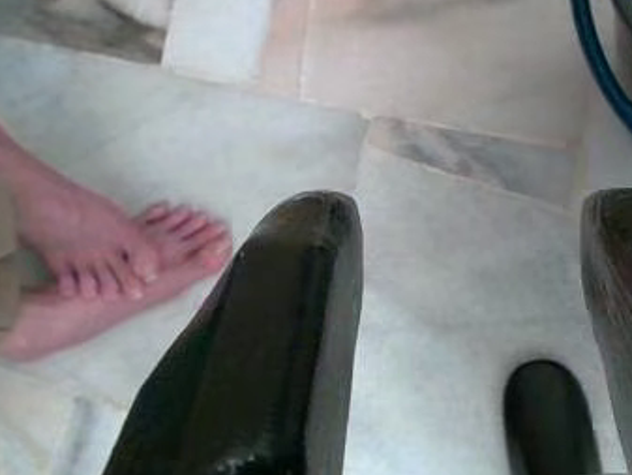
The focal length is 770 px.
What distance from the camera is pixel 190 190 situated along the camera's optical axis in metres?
0.761

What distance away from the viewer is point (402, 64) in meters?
0.715

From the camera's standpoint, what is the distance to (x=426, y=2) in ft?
2.353

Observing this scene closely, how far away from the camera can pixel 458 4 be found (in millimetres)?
707

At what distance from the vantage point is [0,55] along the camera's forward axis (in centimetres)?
85.9

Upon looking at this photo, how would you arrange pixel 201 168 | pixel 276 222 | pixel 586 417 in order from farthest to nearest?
pixel 201 168, pixel 586 417, pixel 276 222

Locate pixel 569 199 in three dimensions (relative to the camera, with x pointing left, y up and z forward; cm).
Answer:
(-22.2, 3.1, 65.3)

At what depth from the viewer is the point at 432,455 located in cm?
66.2

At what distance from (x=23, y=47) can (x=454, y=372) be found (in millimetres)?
570

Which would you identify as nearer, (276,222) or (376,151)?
(276,222)

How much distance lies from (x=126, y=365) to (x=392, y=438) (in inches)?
10.16

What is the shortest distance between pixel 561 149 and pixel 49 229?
44.4 cm

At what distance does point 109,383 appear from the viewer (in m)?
0.752

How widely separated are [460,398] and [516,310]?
8.9cm

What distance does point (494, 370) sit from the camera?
0.655 meters

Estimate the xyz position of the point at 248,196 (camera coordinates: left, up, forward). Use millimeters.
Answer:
(63, 39, 741)

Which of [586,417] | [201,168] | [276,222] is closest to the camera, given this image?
[276,222]

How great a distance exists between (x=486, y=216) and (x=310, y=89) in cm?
21.2

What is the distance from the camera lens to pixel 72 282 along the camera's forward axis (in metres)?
0.700

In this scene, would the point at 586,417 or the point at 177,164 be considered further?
the point at 177,164

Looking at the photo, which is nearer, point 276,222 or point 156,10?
point 276,222

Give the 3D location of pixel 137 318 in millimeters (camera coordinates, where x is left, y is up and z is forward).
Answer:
(163, -73, 746)

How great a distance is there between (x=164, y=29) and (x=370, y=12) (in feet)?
0.714
